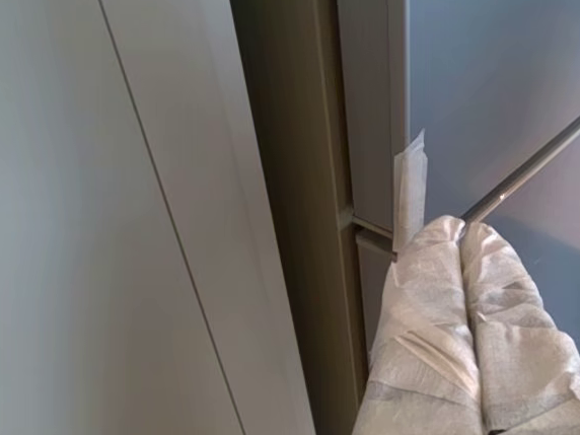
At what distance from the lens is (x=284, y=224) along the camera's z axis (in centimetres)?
46.0

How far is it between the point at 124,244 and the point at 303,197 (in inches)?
5.11

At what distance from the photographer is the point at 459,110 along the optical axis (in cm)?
38.2

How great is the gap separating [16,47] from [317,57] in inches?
5.73

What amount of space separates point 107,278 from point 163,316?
0.162 ft

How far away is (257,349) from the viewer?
1.529ft

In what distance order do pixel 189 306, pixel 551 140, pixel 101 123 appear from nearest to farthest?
pixel 101 123 < pixel 189 306 < pixel 551 140

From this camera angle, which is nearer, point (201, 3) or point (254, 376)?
point (201, 3)

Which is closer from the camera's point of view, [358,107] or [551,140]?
[358,107]

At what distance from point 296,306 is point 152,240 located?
18.1cm

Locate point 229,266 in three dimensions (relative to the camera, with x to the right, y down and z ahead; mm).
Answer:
(-35, 30, 411)

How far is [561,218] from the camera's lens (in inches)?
22.72

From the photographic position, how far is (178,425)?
1.394 ft

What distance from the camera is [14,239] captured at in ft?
0.982

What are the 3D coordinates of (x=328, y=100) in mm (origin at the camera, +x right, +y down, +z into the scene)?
(22, -64, 370)

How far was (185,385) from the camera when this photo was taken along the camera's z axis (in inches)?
16.31

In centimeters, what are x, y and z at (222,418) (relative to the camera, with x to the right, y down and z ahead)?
(-4.6, 13.9, 45.8)

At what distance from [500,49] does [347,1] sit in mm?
112

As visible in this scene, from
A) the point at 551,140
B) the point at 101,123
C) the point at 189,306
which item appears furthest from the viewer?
the point at 551,140

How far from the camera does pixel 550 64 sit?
0.437 metres

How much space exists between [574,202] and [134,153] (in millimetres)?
425

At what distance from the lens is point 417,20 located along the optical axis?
1.042ft

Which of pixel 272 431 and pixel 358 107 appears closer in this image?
pixel 358 107
